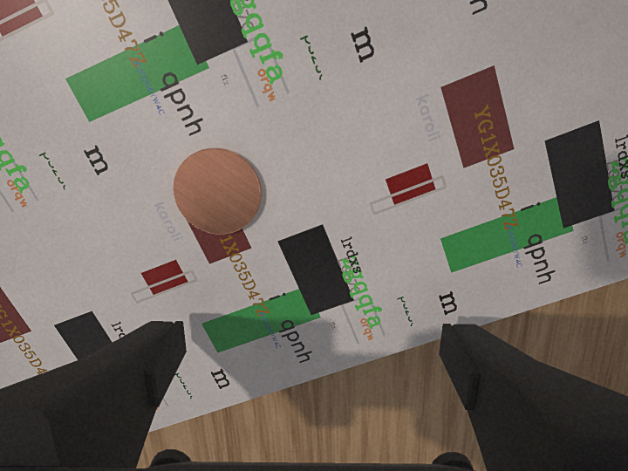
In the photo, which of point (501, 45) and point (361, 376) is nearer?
point (501, 45)

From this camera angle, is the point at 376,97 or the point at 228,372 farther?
the point at 228,372

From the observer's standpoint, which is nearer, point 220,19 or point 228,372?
point 220,19

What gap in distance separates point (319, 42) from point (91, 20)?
0.167 ft

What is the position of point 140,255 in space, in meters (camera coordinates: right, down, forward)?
(-0.046, 0.005, 0.108)

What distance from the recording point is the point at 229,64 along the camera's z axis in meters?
0.093

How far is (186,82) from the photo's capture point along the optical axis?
9.4 cm

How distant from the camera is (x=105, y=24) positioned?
0.090 m

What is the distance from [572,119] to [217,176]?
0.085 meters

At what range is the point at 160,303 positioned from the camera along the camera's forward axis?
113mm

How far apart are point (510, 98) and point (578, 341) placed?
0.082m

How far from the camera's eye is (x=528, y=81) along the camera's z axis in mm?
93

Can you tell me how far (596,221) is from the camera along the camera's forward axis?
0.103 meters

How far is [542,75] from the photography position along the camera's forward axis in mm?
92

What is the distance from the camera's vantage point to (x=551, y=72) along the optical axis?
9.2 centimetres

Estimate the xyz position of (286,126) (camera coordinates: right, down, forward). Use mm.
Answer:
(-7, -26, 97)

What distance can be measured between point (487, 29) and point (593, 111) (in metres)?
0.032
